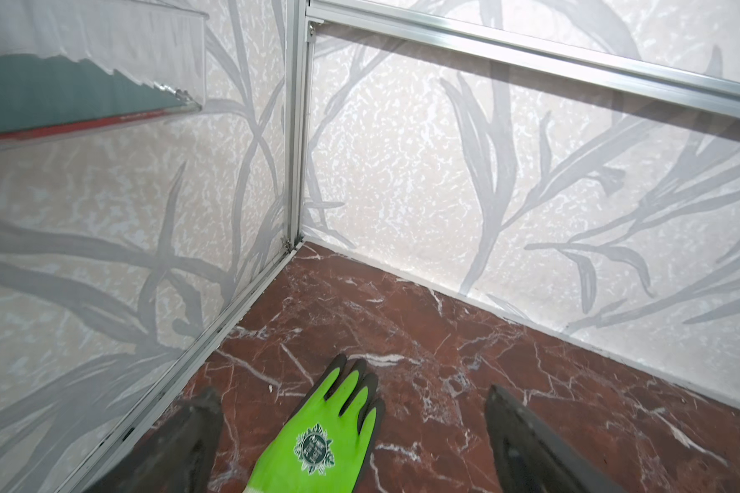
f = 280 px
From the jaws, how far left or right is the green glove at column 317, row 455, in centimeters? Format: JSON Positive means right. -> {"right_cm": -3.7}
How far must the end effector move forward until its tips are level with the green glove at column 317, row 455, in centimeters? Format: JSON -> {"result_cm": 11.8}
